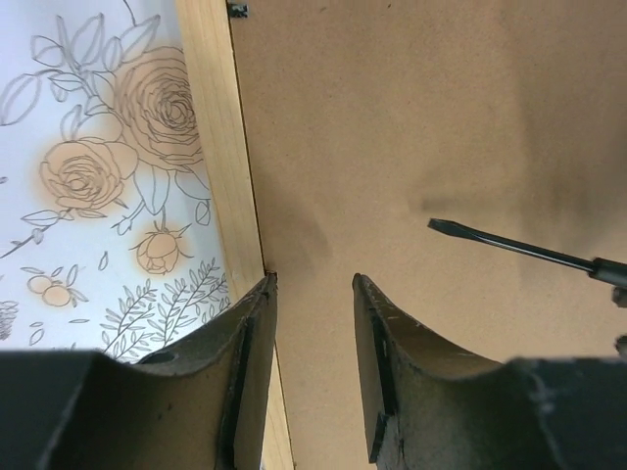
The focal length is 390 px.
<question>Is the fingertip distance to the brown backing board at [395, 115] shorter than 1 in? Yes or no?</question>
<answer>No.</answer>
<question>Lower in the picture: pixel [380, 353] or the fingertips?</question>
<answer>Pixel [380, 353].</answer>
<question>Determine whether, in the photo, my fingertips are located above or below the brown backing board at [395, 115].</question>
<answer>Below.</answer>
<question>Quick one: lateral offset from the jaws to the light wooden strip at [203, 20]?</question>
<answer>1.4 in to the left.</answer>
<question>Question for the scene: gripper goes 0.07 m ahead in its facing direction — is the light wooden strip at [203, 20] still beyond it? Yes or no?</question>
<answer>No.</answer>
